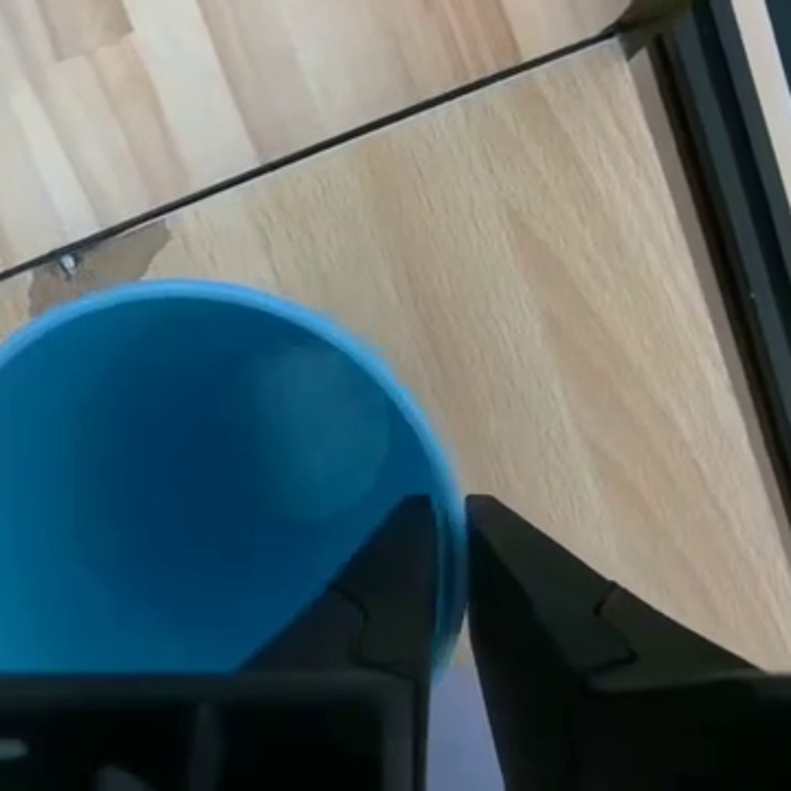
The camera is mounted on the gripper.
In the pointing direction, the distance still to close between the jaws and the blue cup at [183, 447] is 5.1 cm.
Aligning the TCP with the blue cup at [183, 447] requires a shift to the left.
